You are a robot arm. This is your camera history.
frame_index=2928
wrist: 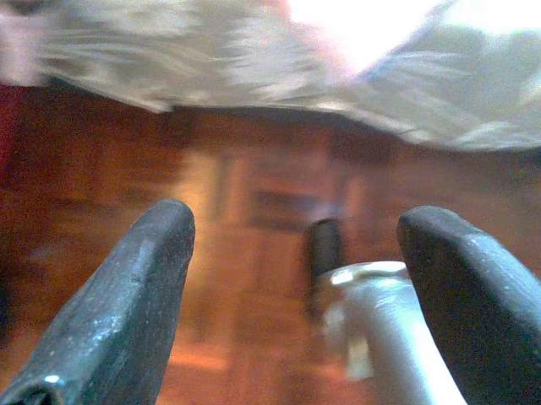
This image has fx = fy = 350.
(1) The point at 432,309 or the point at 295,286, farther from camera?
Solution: point at 295,286
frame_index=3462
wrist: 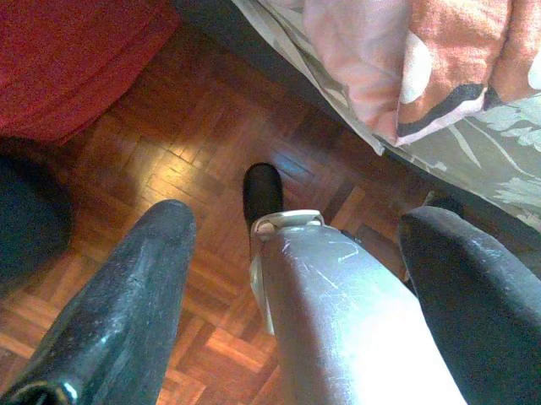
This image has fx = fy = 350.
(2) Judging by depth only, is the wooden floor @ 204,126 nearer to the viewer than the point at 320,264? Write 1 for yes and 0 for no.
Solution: 0
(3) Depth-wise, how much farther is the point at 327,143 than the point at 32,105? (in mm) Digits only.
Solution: 215
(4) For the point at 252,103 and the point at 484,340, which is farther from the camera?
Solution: point at 252,103
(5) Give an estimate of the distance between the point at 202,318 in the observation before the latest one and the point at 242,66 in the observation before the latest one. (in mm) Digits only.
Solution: 502
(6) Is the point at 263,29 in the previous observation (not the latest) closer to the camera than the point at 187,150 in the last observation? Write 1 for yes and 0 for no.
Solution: 1
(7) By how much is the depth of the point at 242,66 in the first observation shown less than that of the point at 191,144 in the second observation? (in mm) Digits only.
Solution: 334
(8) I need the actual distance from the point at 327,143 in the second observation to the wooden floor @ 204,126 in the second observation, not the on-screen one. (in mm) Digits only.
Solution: 228
